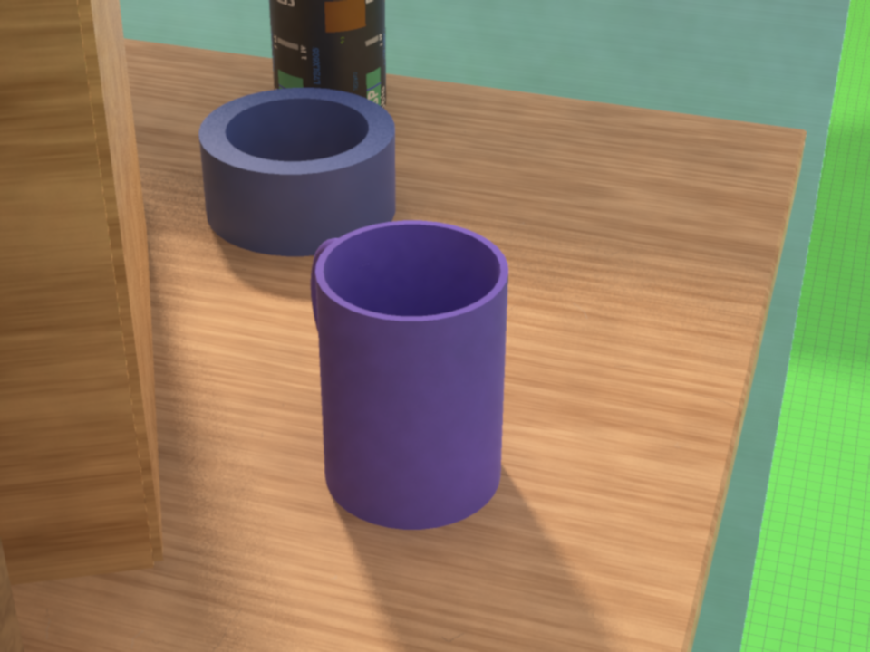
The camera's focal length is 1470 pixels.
Range to the spot at pixel (362, 28)? No need to be exact.
853 millimetres
I want to know how far the spot at pixel (130, 221) is from the camera. No need to be exact.
577 millimetres
depth of the spot at pixel (113, 450)
No need to be exact.
535 millimetres
